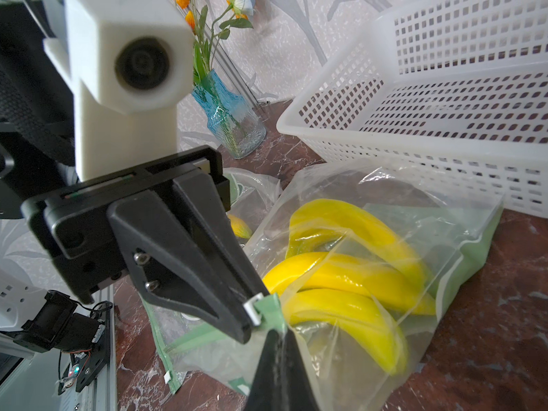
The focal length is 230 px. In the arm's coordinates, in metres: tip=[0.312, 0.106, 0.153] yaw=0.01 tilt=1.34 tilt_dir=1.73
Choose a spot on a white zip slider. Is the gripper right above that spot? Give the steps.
White zip slider: pixel (253, 309)
Spot straight below the gripper: (384, 405)
Gap right in the image: about -0.006 m
Gap up in the image: about 0.009 m
Image right, in the arm's axes = (cos(yaw), sin(yaw)) = (cos(0.01), sin(0.01)) = (1.000, 0.010)
Image up, in the arm's axes = (-sin(yaw), cos(yaw)) = (-0.010, 1.000)
Move = gap right * image right + gap up * image up = -0.006 * (1.000, 0.010) + 0.009 * (-0.010, 1.000) = (-0.006, 0.009) m
New position = tip + move = (0.312, 0.106) + (-0.006, 0.009) = (0.306, 0.115) m
Distance to move = sqrt((-0.006)^2 + 0.009^2) = 0.011 m
Lined up (within 0.02 m)? 0.011 < 0.02, so yes
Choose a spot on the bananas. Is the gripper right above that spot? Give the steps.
Bananas: pixel (342, 277)
Spot straight below the gripper: (384, 405)
Gap right in the image: about 0.009 m (as if seen from straight overhead; perspective puts the point's pixel left of the landing spot)
Gap up in the image: about 0.065 m
Image right, in the arm's axes = (cos(yaw), sin(yaw)) = (cos(0.01), sin(0.01)) = (1.000, 0.010)
Image up, in the arm's axes = (-sin(yaw), cos(yaw)) = (-0.010, 1.000)
Move = gap right * image right + gap up * image up = 0.009 * (1.000, 0.010) + 0.065 * (-0.010, 1.000) = (0.008, 0.065) m
New position = tip + move = (0.312, 0.106) + (0.008, 0.065) = (0.320, 0.171) m
Distance to move = sqrt(0.008^2 + 0.065^2) = 0.065 m
Lined up (within 0.02 m)? 0.065 >= 0.02, so no
